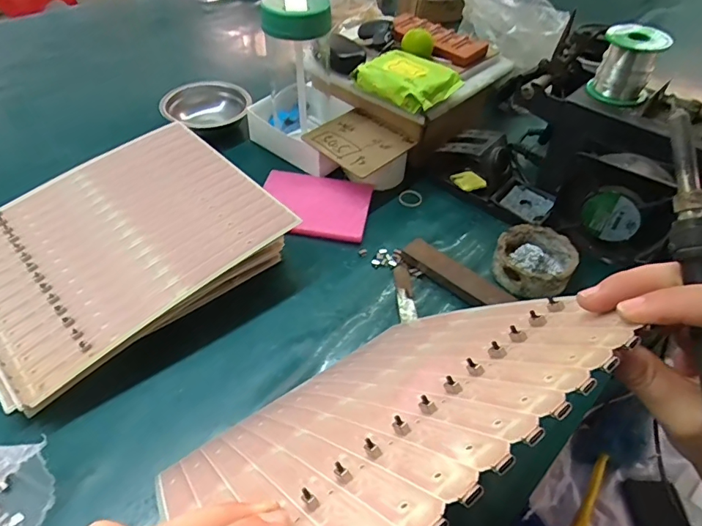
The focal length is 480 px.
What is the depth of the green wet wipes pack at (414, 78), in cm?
63.2
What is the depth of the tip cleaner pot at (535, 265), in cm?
53.8
